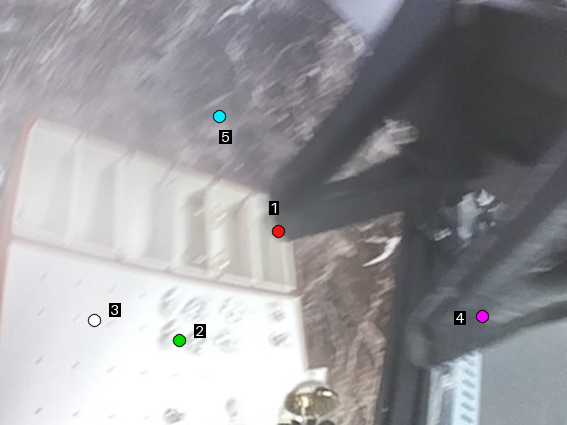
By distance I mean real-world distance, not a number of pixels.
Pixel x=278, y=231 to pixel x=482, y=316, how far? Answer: about 2.1 in
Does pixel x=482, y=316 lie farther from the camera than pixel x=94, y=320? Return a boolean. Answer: false
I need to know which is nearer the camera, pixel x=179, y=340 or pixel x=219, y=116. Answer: pixel x=179, y=340
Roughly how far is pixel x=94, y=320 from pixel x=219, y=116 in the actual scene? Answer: about 6.9 in
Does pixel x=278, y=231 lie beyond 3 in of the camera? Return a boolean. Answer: true
